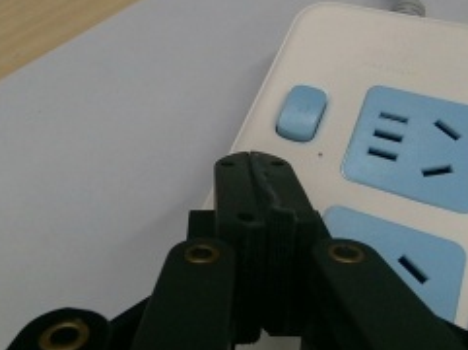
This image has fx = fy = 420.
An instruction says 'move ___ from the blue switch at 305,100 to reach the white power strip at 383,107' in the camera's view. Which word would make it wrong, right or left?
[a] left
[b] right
[a]
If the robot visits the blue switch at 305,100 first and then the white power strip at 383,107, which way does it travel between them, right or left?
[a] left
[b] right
[b]
